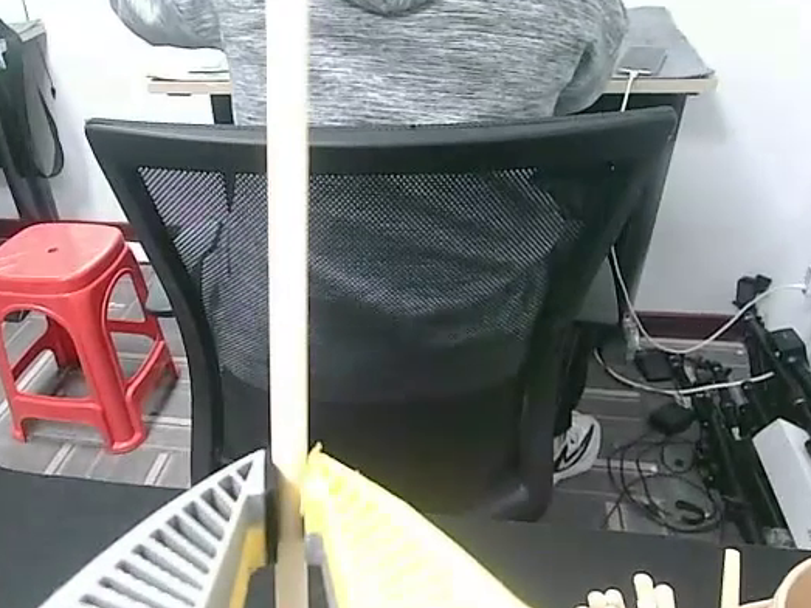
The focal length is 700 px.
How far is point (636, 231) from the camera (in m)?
1.653
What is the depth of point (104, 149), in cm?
58.8
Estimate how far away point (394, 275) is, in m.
0.668
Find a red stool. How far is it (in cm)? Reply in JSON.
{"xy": [58, 270], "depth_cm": 155.9}
